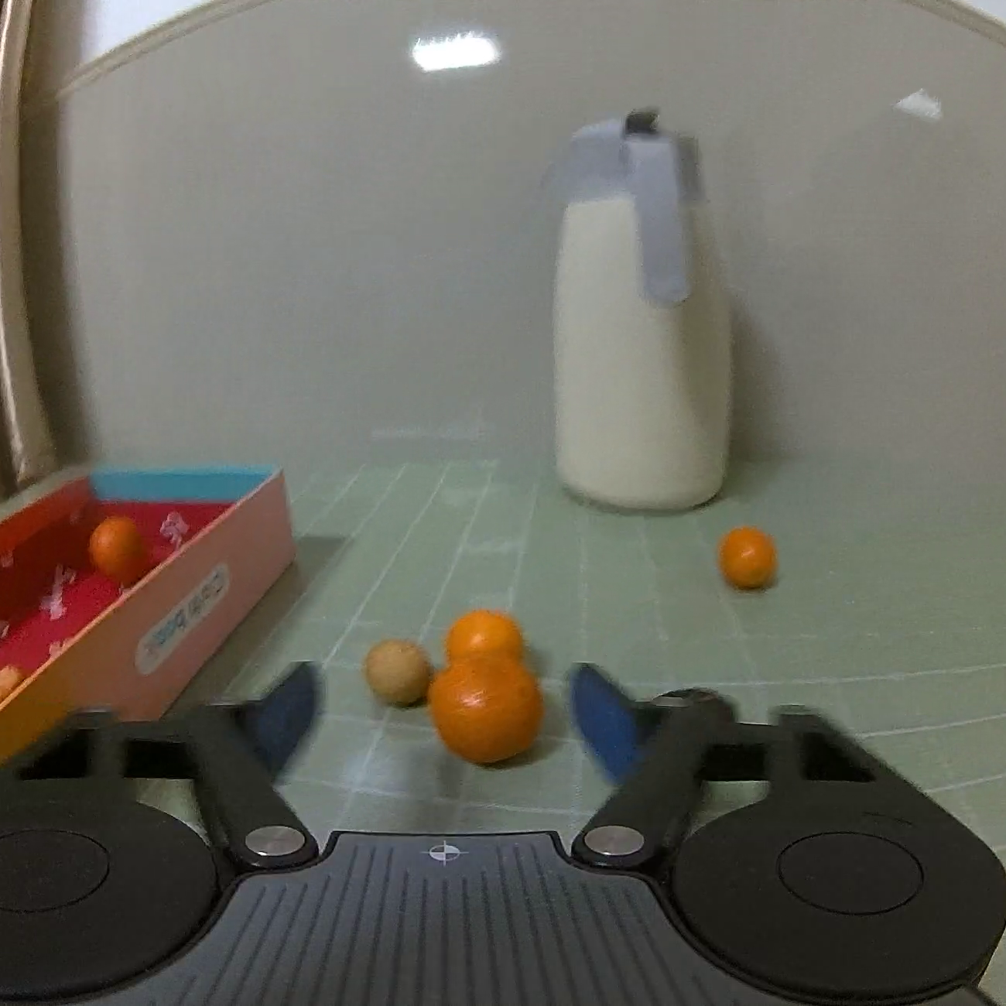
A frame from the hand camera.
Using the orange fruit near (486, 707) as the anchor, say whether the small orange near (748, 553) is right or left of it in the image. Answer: Right
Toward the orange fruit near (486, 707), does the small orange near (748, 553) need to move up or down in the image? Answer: Down
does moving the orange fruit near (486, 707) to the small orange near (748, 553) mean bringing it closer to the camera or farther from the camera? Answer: Farther
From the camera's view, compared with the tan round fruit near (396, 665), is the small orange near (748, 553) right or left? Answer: Right
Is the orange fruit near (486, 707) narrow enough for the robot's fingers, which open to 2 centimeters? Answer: No
